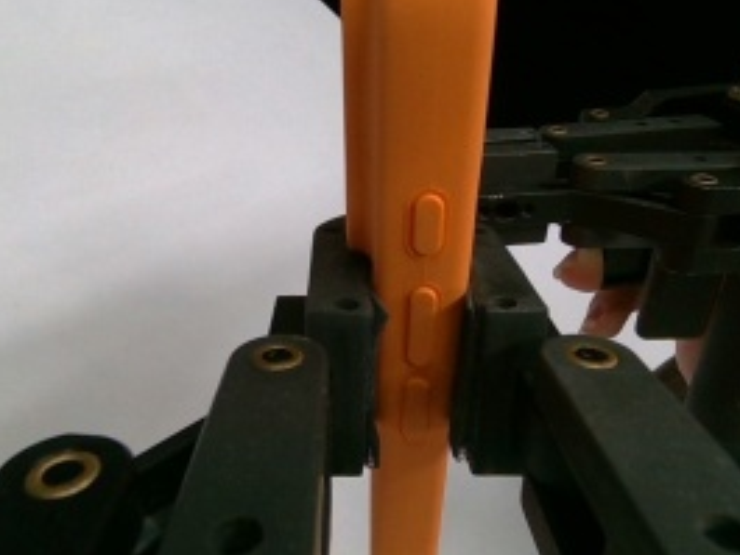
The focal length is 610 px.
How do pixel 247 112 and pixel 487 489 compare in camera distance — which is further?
pixel 247 112

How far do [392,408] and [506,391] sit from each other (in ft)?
0.064

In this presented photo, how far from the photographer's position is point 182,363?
248mm

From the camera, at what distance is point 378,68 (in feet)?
0.245

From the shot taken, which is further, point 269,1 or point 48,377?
point 269,1

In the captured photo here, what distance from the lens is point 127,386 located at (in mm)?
230

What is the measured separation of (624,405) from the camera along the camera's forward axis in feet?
0.216

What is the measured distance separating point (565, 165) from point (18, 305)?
20.0 centimetres

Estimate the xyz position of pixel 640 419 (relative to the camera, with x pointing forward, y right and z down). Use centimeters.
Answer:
(6.4, 2.8, 1.5)

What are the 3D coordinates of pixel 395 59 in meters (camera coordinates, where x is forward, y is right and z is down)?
(0.073, 0.003, -0.027)

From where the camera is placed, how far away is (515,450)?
87 millimetres

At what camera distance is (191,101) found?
0.357 metres

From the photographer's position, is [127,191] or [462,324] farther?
[127,191]

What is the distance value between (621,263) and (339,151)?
0.258 m

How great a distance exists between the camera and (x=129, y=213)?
0.282m

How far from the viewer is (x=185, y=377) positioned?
0.245 m

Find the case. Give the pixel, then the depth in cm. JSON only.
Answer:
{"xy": [420, 101], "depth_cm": 7.6}

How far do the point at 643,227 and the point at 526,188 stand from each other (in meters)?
0.026
